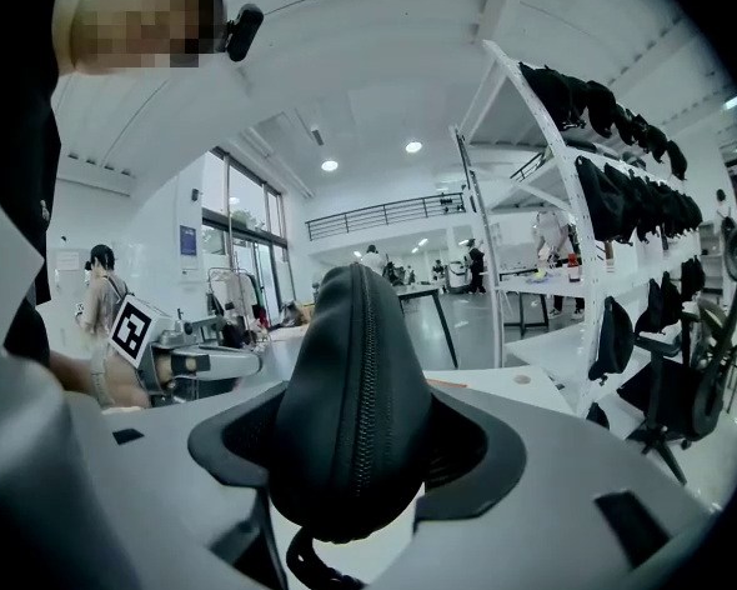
| the spot at pixel (231,255) vs the spot at pixel (396,189) nearer | the spot at pixel (231,255) |
| the spot at pixel (230,309) range from camera | 2.7 m |
| depth of the spot at pixel (221,166) | 2.9 m |
| the spot at pixel (267,363) distance to camera | 2.3 m |
| estimated depth of the spot at pixel (225,340) | 2.6 m |
